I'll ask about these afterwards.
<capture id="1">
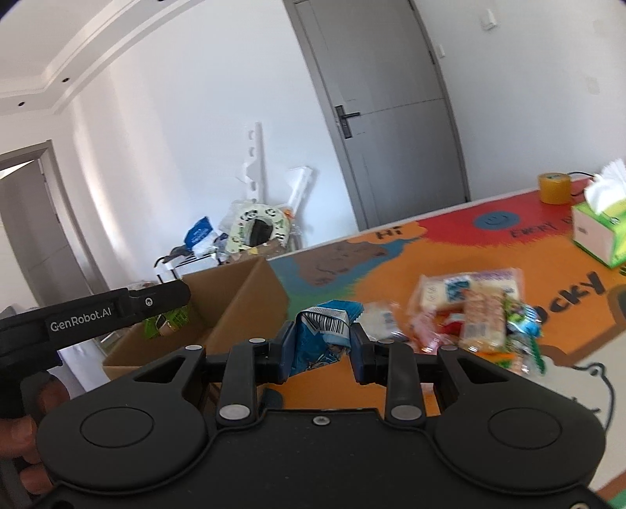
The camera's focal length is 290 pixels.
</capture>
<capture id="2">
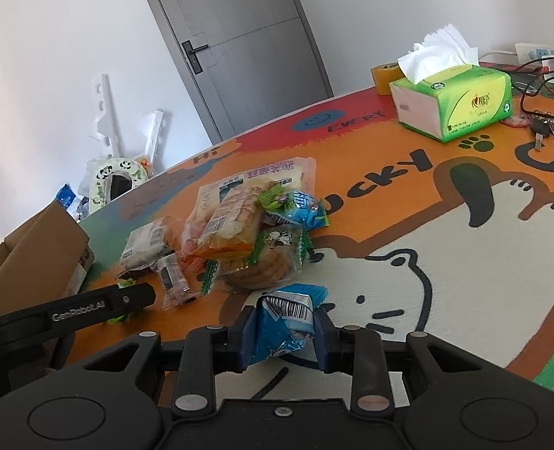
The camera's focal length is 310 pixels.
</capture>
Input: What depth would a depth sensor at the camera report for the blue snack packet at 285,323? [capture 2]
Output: 12.6 cm.
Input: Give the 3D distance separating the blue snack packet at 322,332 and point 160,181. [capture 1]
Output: 231.6 cm.
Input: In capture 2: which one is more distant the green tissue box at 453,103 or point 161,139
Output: Point 161,139.
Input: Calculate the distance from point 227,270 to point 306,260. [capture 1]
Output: 21.9 cm.
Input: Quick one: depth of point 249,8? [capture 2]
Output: 156.7 cm.
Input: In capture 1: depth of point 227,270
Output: 38.2 cm.
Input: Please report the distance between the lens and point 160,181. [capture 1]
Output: 197.0 cm.
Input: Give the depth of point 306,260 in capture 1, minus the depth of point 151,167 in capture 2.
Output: -111.5 cm.
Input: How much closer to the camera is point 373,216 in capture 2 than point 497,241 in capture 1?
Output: 17.2 cm.
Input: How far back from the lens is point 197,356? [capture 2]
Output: 7.6 cm.
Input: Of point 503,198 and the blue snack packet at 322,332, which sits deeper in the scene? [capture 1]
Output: Point 503,198.
